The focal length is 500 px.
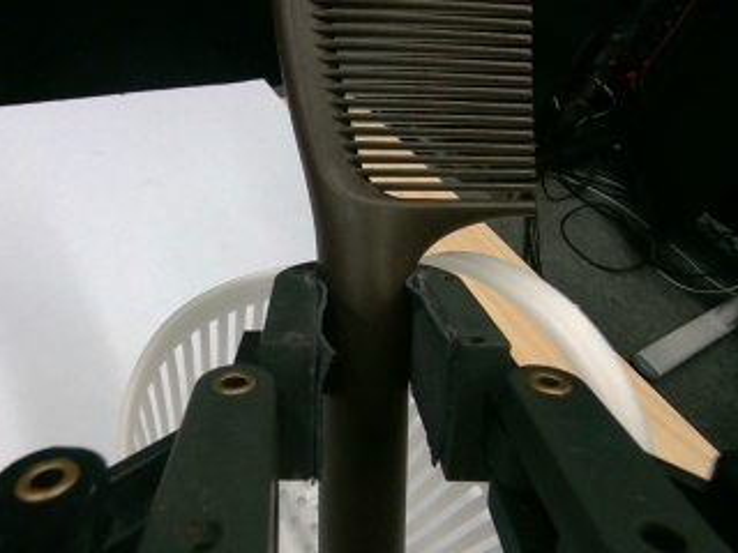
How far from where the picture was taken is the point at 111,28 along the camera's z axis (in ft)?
1.541

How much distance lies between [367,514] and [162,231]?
0.239 metres

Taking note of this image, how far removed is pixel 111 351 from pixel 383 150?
0.646 feet

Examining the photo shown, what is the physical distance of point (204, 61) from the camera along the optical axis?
55.9 centimetres

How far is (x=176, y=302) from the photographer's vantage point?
0.836ft

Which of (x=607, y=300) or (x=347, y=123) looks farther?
(x=607, y=300)

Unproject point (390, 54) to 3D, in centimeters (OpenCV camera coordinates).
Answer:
(0.4, -3.8, 8.7)

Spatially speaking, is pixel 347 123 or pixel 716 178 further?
pixel 716 178

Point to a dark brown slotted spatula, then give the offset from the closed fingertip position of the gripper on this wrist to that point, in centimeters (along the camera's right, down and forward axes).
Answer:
[416, 109], offset (1.0, -3.5, -2.6)

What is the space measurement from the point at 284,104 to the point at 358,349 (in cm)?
36.4

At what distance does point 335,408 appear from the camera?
0.089 meters

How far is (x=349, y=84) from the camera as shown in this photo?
8.6cm

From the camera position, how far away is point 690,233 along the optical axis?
1677mm

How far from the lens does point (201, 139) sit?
350mm

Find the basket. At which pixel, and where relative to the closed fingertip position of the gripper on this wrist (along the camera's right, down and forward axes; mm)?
(185,351), offset (-56, 17, 40)

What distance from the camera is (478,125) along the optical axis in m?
0.090

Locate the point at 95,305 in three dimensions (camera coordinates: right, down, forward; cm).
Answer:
(-13.8, 1.5, 24.0)

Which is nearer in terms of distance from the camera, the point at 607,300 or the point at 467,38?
the point at 467,38

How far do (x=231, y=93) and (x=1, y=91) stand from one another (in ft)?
0.775
